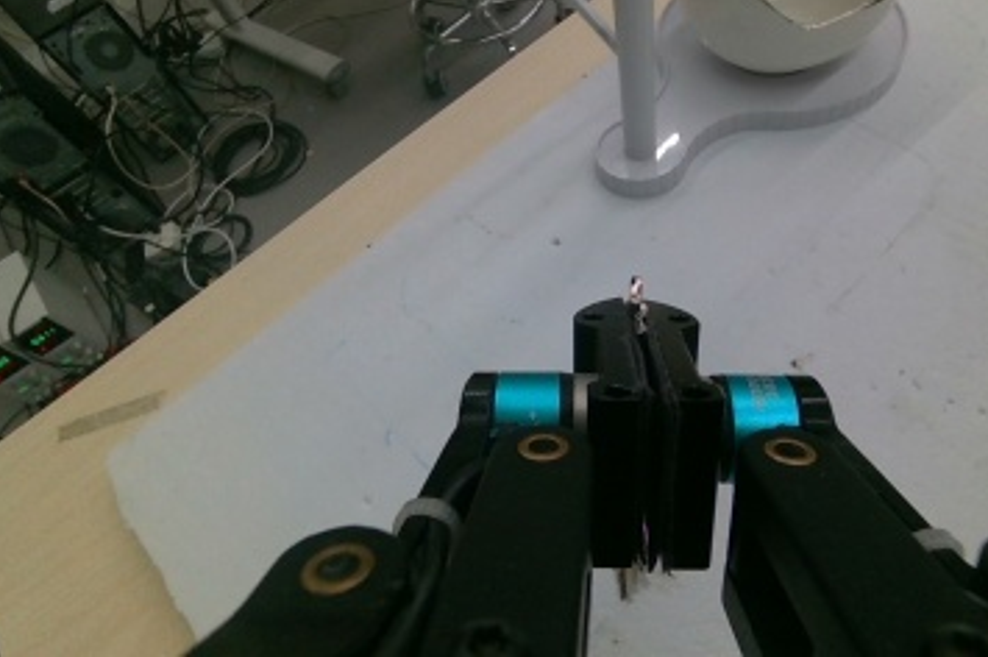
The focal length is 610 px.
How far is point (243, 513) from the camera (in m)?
0.312
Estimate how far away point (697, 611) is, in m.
0.265
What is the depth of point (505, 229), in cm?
38.2
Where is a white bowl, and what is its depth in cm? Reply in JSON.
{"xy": [772, 29], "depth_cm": 34.1}
